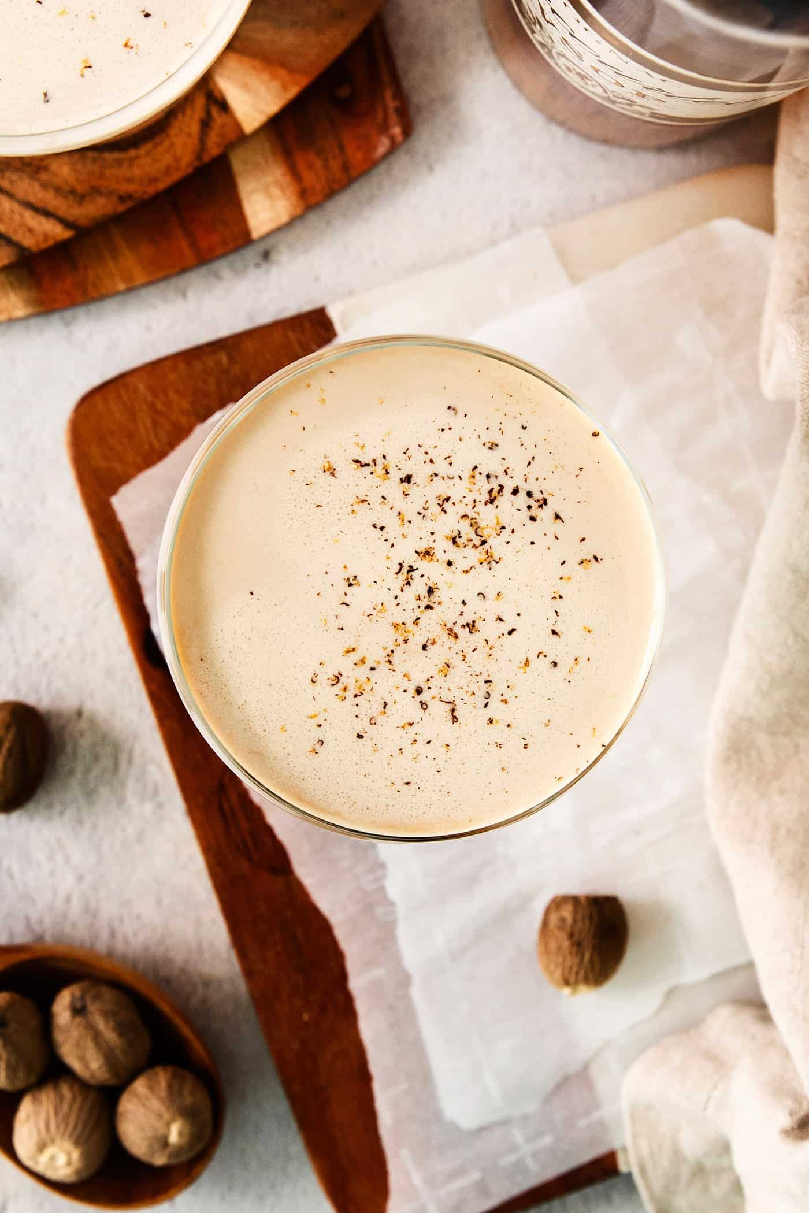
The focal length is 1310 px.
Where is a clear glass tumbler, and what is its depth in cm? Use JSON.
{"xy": [267, 401], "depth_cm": 24.4}
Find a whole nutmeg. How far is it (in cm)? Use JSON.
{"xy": [100, 1034], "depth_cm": 28.0}
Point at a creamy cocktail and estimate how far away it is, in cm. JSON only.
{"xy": [412, 590], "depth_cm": 24.6}
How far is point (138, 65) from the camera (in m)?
0.257
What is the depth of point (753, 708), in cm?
27.2
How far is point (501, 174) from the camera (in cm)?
29.3
